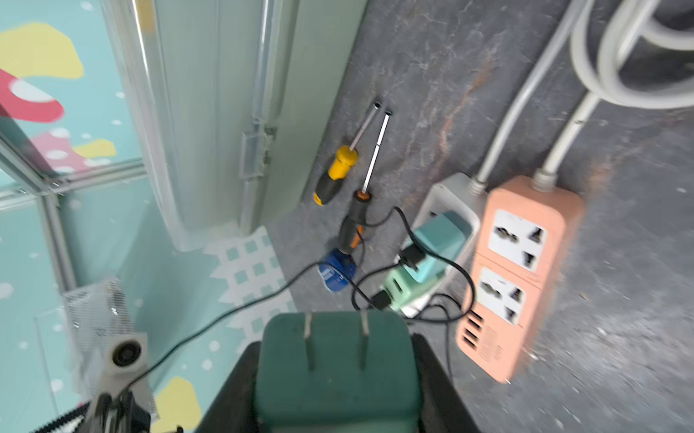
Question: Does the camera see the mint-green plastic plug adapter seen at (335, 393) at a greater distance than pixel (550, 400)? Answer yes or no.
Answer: no

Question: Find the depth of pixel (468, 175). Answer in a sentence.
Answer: The distance from the camera to pixel (468, 175) comes out to 0.273 meters.

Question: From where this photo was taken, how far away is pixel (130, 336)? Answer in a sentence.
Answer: The range from the camera to pixel (130, 336) is 0.288 meters.

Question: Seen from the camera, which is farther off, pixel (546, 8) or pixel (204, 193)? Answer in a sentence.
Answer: Between pixel (546, 8) and pixel (204, 193), the greater distance from the camera belongs to pixel (204, 193).

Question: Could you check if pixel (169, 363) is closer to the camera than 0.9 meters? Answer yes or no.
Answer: yes

